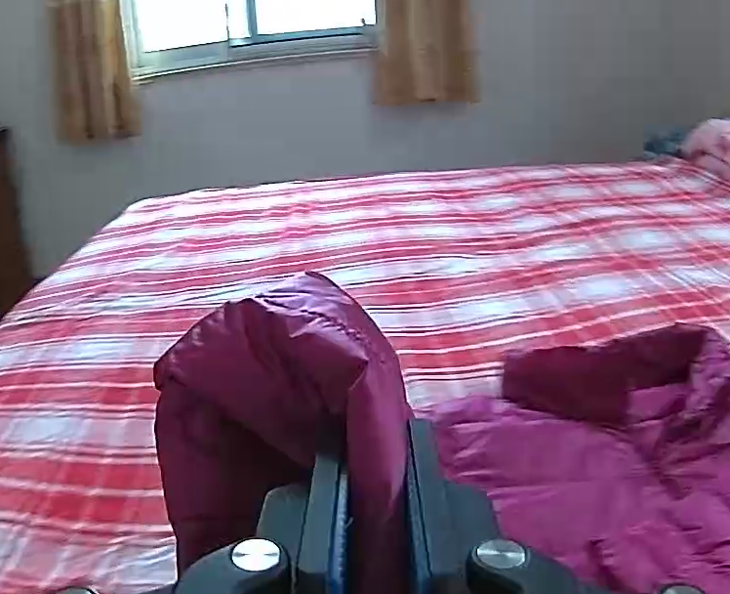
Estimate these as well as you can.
the point at (6, 54) rearward offset from the point at (675, 243) - 112.4 centimetres
extra depth of the point at (621, 89) over the point at (306, 230) - 105.2 centimetres
depth of the point at (218, 472) - 12.1 centimetres
camera range to the point at (511, 560) - 7.5 centimetres
distance camera to the point at (711, 222) - 98.7 centimetres
direct distance the point at (218, 472)–the point at (6, 54) - 260.5 centimetres
line length the point at (675, 243) to the point at (306, 230) - 65.3 centimetres
